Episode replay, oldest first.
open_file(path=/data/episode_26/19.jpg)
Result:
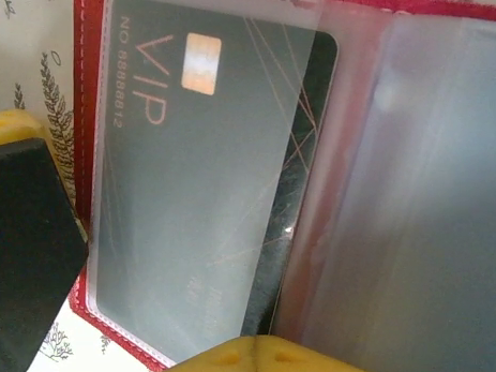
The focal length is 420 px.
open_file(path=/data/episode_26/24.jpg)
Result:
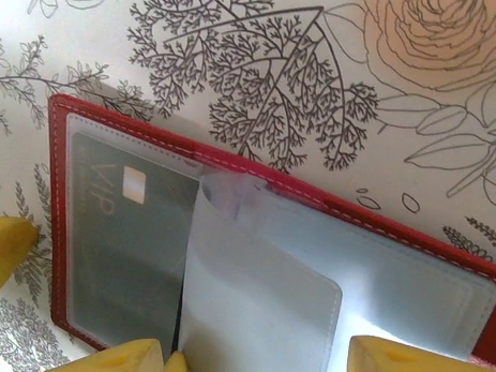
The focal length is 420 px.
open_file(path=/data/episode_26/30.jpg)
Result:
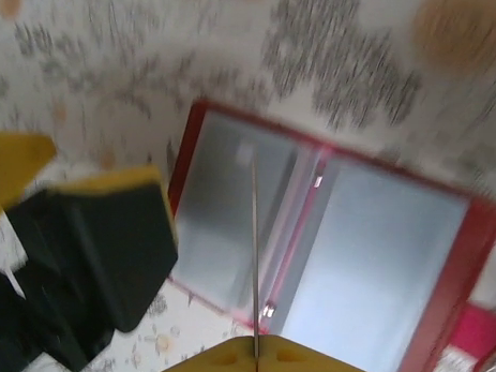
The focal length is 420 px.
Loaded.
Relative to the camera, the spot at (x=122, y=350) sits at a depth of 0.270m.
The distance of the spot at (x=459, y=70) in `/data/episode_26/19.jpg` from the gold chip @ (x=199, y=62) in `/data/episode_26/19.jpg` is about 0.048m.
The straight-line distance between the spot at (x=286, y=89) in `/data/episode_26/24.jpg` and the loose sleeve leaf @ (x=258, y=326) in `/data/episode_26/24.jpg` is 0.063m.
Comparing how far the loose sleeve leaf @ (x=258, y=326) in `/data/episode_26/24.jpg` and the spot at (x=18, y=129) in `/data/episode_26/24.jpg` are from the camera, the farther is the spot at (x=18, y=129) in `/data/episode_26/24.jpg`.
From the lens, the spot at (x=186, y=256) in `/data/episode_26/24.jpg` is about 0.131m away.
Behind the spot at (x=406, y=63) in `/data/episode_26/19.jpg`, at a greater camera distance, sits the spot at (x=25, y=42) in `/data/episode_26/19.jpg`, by 0.060m.
